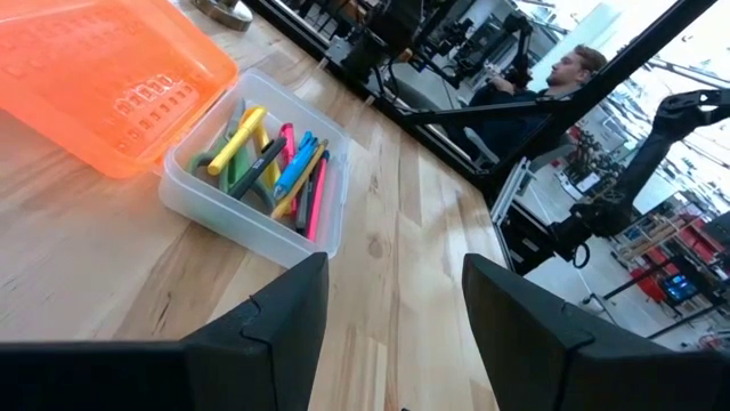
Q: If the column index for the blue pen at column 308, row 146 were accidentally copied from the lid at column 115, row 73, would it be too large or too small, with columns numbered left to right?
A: too small
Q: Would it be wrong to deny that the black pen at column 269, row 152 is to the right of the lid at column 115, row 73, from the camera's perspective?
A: yes
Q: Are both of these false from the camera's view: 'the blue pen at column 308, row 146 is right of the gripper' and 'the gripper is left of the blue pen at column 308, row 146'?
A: yes
